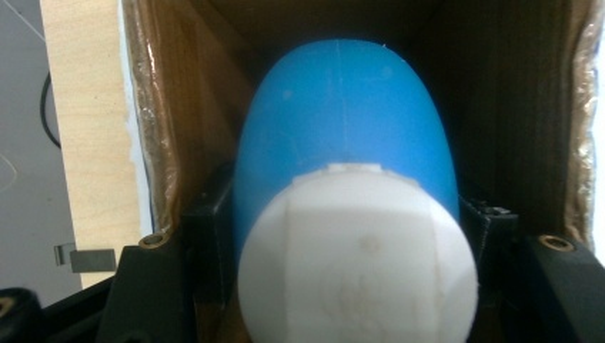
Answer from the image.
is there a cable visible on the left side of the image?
Yes, a dark cable is visible on the left.
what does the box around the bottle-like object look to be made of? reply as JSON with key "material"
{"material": "cardboard"}
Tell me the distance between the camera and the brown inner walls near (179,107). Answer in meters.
0.086
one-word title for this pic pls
Grasp
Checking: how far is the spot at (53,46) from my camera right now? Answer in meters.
0.266
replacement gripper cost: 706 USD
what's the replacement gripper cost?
The replacement gripper costs 706 USD.
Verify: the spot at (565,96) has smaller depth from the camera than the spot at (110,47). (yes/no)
yes
